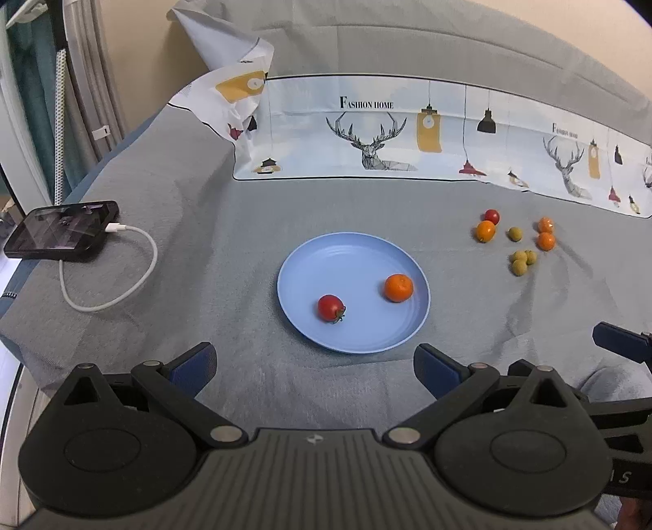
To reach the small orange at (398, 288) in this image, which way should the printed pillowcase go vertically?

Down

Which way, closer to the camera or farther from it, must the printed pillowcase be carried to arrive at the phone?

Closer

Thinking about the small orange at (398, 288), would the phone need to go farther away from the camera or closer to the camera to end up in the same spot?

Farther

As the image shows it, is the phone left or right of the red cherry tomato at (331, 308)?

Left

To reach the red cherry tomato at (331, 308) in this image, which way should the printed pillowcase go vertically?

Down

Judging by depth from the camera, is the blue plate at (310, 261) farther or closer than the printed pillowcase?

Closer

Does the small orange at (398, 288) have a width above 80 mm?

No

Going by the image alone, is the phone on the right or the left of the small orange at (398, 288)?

Left

